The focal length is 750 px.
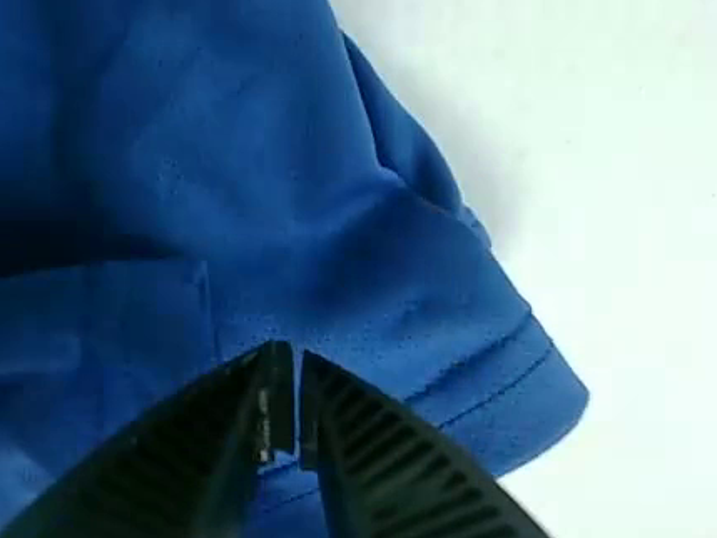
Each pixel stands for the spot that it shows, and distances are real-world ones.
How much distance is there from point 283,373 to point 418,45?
0.084m

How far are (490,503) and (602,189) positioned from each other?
112mm

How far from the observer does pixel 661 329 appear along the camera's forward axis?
197 millimetres

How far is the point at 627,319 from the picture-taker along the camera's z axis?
19.5 cm

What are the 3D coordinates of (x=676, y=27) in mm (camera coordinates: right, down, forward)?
(74, -56, 179)

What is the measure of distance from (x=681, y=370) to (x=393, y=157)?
0.329 ft

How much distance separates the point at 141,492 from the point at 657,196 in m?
0.145

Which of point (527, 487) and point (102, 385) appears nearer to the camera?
point (102, 385)

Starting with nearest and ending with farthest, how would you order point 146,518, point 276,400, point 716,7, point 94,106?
point 146,518 → point 276,400 → point 94,106 → point 716,7

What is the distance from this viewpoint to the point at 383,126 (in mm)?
159

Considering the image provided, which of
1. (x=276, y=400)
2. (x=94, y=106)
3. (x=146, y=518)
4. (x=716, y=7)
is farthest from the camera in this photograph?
(x=716, y=7)

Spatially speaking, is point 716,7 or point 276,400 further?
point 716,7

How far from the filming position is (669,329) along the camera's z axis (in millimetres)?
198

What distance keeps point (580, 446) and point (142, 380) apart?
0.116 meters

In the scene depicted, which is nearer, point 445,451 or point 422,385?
point 445,451

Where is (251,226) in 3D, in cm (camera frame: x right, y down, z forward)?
(-2.2, -0.9, 15.6)

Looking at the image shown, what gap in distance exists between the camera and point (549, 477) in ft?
0.664

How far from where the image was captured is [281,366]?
0.130 metres

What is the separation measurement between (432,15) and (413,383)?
8.2cm

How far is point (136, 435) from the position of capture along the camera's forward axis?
0.345 ft

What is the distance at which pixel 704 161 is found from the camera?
18.8 cm

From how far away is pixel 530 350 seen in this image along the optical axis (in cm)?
16.5

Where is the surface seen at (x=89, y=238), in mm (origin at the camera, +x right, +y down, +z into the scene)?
(-57, -7, 158)
